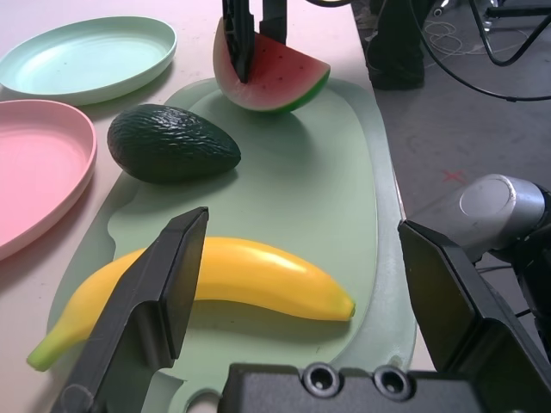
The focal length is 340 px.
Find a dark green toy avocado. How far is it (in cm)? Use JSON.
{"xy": [161, 144], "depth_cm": 22.1}
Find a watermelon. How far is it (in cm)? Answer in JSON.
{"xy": [286, 77], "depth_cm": 26.5}
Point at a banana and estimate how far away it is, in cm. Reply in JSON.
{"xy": [245, 271], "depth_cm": 16.6}
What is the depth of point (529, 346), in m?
0.071
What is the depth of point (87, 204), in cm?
25.3
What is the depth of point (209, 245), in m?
0.174
